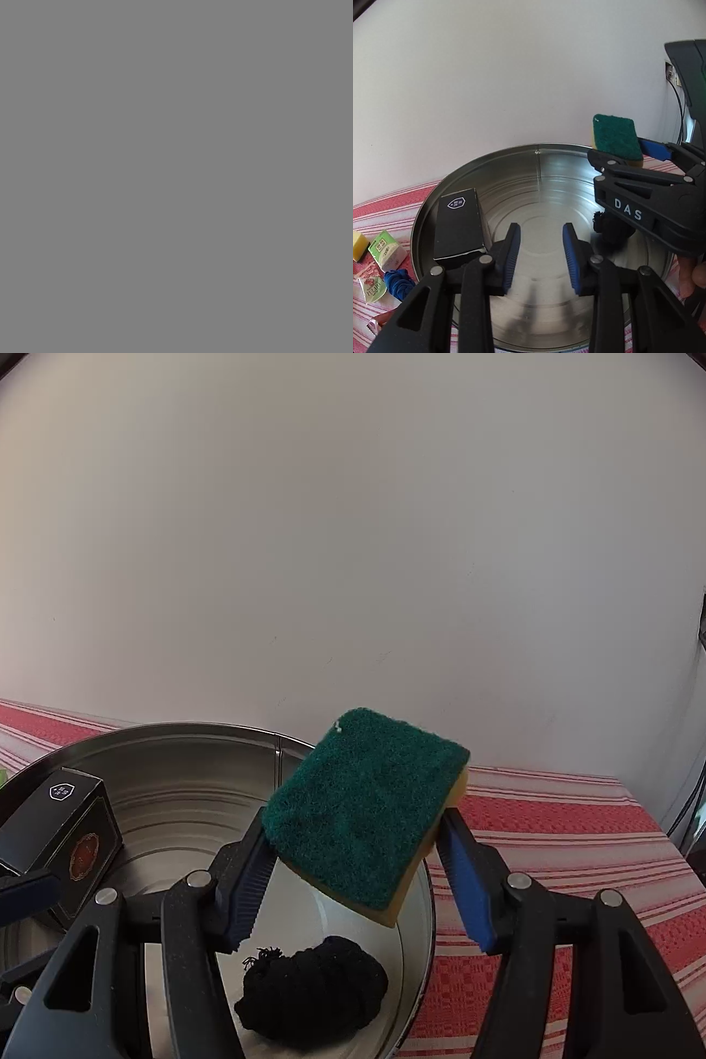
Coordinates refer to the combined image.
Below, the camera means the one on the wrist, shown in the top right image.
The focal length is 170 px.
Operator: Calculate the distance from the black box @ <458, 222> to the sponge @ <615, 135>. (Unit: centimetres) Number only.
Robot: 16.5
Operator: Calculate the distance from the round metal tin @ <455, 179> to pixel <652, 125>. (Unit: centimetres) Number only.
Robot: 59.8
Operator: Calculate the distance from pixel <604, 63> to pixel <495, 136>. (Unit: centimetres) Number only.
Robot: 32.0
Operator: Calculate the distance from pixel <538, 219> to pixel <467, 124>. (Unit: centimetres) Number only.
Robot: 24.6
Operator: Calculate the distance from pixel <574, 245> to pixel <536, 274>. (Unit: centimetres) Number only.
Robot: 9.0
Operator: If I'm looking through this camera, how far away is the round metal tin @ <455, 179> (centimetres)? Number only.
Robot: 23.0
